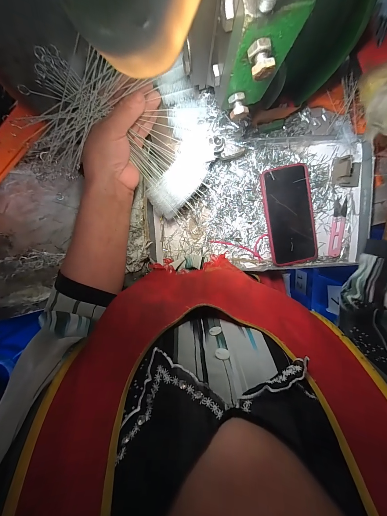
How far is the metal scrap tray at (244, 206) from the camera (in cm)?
37.9
